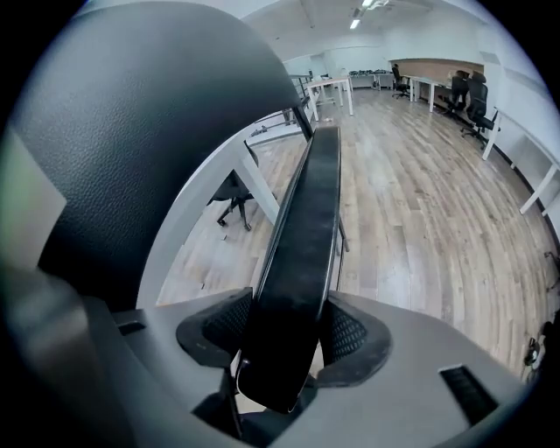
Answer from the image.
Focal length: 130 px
- is the spot at 239,240 behind the spot at 380,131 depth-wise
1. Yes 2. No
- 2
- Estimate the distance from the camera to the spot at 290,132.
1. 2.11 meters 2. 3.17 meters
- 1
- checking depth order, the spot at 249,244 or the spot at 295,133 nearer the camera?
1. the spot at 295,133 2. the spot at 249,244
- 2
- What depth would a depth sensor at the camera report for the spot at 348,205?
1. 1.82 meters 2. 0.96 meters 3. 3.45 meters
- 2
- If I drew a straight line from the spot at 249,244 to the spot at 348,205, how long would it be?
1. 0.87 meters 2. 0.18 meters 3. 1.90 meters 4. 0.40 meters
- 1
- Does the spot at 192,257 fall at a range of less than 2.6 meters from the camera?
1. Yes 2. No
- 1
- what is distance between the spot at 380,131 and the spot at 192,257
1. 4.27 meters 2. 2.93 meters
- 2
